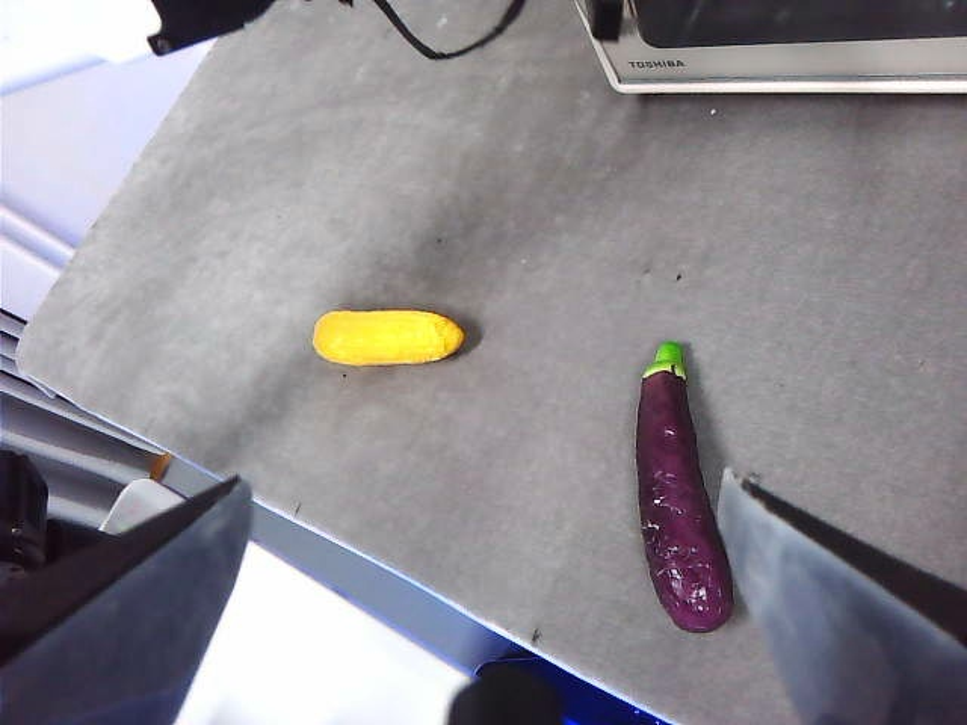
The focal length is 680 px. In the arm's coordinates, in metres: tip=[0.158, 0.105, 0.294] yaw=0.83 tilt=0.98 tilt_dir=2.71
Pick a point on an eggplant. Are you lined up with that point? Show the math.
Eggplant: pixel (682, 488)
Going straight down, the gripper lands at: (719, 688)
Error right in the picture ≈ 0.001 m
Error up in the picture ≈ 0.091 m
Picture right, in the arm's axes = (cos(yaw), sin(yaw)) = (cos(0.83), sin(0.83)) = (0.675, 0.738)
Picture up, in the arm's axes = (-sin(yaw), cos(yaw)) = (-0.738, 0.675)
Move = error right * picture right + error up * picture up = 0.001 * (0.675, 0.738) + 0.091 * (-0.738, 0.675) = (-0.066, 0.062) m
Target = tip + move = (0.158, 0.105) + (-0.066, 0.062) = (0.092, 0.167) m
Distance to move = sqrt((-0.066)^2 + 0.062^2) = 0.091 m
Lined up (within 0.02 m)? 0.091 >= 0.02, so no
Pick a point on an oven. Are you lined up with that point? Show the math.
Oven: pixel (780, 43)
Going straight down, the gripper lands at: (719, 688)
Error right in the picture ≈ 0.103 m
Error up in the picture ≈ 0.347 m
Picture right, in the arm's axes = (cos(yaw), sin(yaw)) = (cos(0.83), sin(0.83)) = (0.675, 0.738)
Picture up, in the arm's axes = (-sin(yaw), cos(yaw)) = (-0.738, 0.675)
Move = error right * picture right + error up * picture up = 0.103 * (0.675, 0.738) + 0.347 * (-0.738, 0.675) = (-0.187, 0.310) m
Target = tip + move = (0.158, 0.105) + (-0.187, 0.310) = (-0.029, 0.415) m
Distance to move = sqrt((-0.187)^2 + 0.310^2) = 0.362 m
Lined up (within 0.02 m)? 0.362 >= 0.02, so no
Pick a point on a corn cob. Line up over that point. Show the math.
Corn cob: pixel (387, 337)
Going straight down, the gripper lands at: (719, 688)
Error right in the picture ≈ -0.194 m
Error up in the picture ≈ 0.234 m
Picture right, in the arm's axes = (cos(yaw), sin(yaw)) = (cos(0.83), sin(0.83)) = (0.675, 0.738)
Picture up, in the arm's axes = (-sin(yaw), cos(yaw)) = (-0.738, 0.675)
Move = error right * picture right + error up * picture up = -0.194 * (0.675, 0.738) + 0.234 * (-0.738, 0.675) = (-0.304, 0.015) m
Target = tip + move = (0.158, 0.105) + (-0.304, 0.015) = (-0.146, 0.120) m
Distance to move = sqrt((-0.304)^2 + 0.015^2) = 0.304 m
Lined up already (within 0.02 m)? 0.304 >= 0.02, so no
